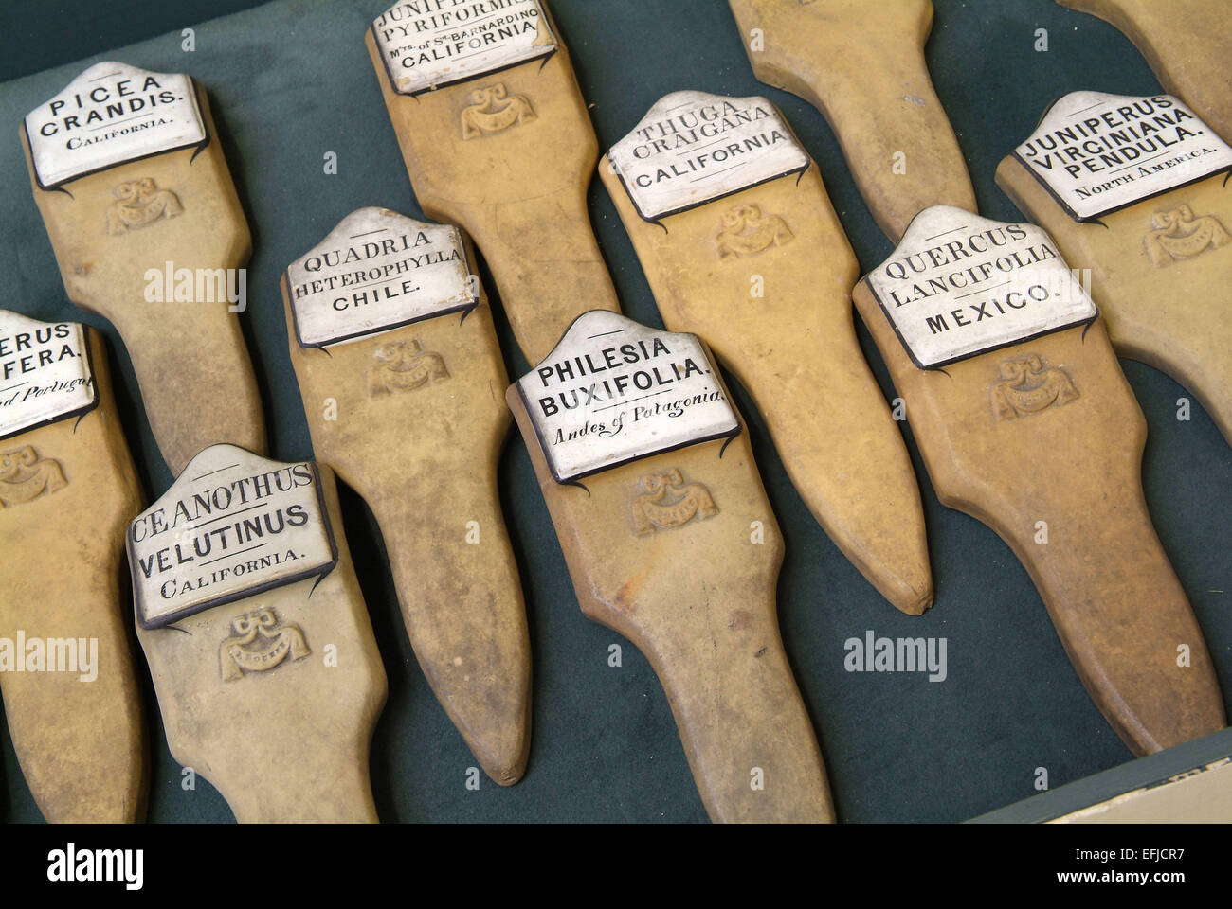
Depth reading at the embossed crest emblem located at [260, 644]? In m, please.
Looks like 0.625 m.
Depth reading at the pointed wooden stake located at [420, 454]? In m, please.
Looks like 0.659 m.
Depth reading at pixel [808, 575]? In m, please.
Looks like 0.647 m.
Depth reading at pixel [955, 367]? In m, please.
Looks like 0.647 m.
